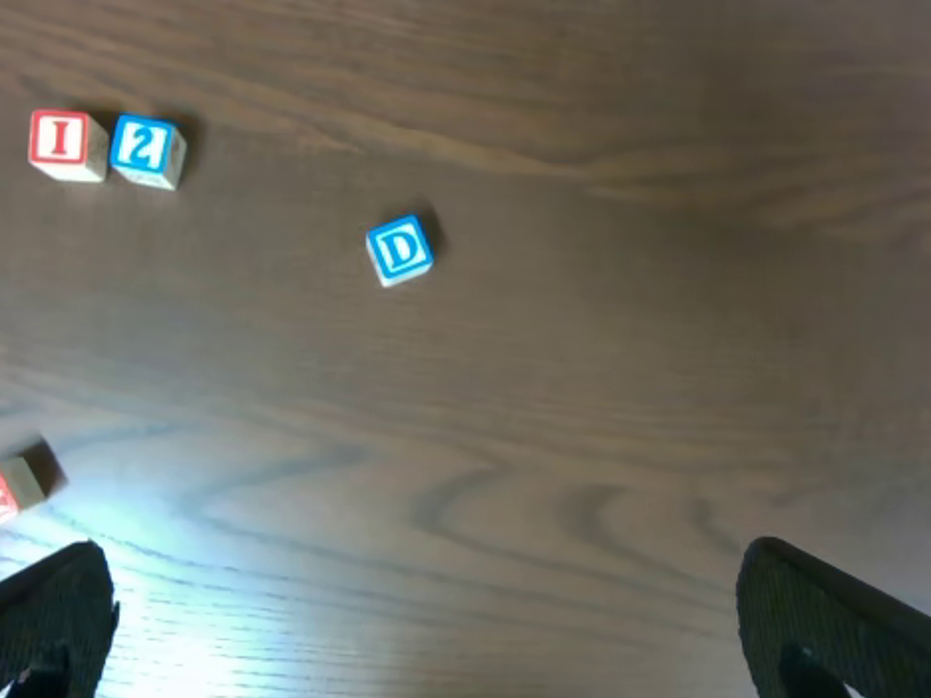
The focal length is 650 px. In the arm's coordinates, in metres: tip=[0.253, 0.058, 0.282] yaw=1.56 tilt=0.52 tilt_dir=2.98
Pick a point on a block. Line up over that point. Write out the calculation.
Block: at (66, 136)
Spot straight below the gripper: (375, 453)
Gap right in the picture ≈ -0.171 m
Gap up in the picture ≈ 0.174 m
Picture right, in the arm's axes = (cos(yaw), sin(yaw)) = (cos(1.56), sin(1.56)) = (0.011, 1.000)
Picture up, in the arm's axes = (-sin(yaw), cos(yaw)) = (-1.000, 0.011)
Move = gap right × picture right + gap up × picture up = -0.171 × (0.011, 1.000) + 0.174 × (-1.000, 0.011) = (-0.176, -0.169) m
Target = tip + move = (0.253, 0.058) + (-0.176, -0.169) = (0.077, -0.111) m
Distance to move = √((-0.176)² + (-0.169)²) = 0.244 m
Already lined up (within 0.02 m)? 0.244 ≥ 0.02, so no
